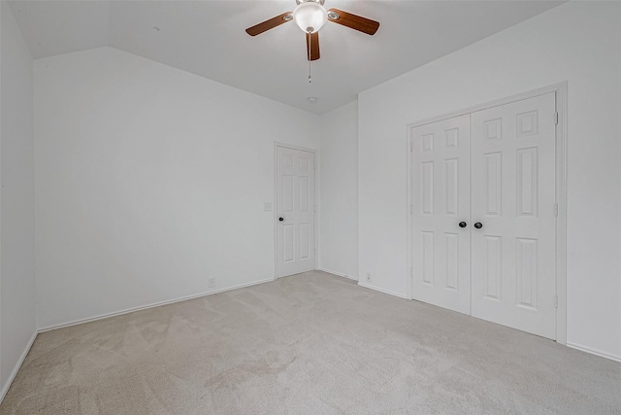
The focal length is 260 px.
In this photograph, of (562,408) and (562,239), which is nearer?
(562,408)

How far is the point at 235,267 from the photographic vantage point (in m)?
3.55

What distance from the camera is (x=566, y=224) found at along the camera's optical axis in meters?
2.08

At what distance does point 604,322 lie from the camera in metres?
1.92

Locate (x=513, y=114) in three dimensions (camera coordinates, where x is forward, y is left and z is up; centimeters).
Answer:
(235, -184, 84)

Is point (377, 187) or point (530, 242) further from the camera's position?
point (377, 187)

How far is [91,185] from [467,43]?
3962 millimetres

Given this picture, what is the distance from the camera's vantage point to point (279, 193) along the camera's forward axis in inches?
160

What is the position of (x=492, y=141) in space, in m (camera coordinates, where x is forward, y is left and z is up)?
(2.48, -1.74, 0.63)

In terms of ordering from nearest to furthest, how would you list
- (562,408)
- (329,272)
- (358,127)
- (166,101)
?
(562,408), (166,101), (358,127), (329,272)

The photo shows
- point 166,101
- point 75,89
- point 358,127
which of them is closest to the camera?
point 75,89

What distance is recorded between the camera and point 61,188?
2.43 meters

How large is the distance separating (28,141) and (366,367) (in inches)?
129

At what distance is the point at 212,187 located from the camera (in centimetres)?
335

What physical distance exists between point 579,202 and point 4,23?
436cm

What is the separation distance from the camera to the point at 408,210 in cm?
311

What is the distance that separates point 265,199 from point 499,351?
310 cm

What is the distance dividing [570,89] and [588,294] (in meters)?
1.60

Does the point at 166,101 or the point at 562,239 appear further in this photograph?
the point at 166,101

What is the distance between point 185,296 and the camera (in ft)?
10.3

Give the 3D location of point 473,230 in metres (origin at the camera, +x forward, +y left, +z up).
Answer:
(2.60, -1.64, -0.23)

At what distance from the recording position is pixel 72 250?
2.47 metres

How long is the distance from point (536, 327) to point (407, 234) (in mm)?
1378
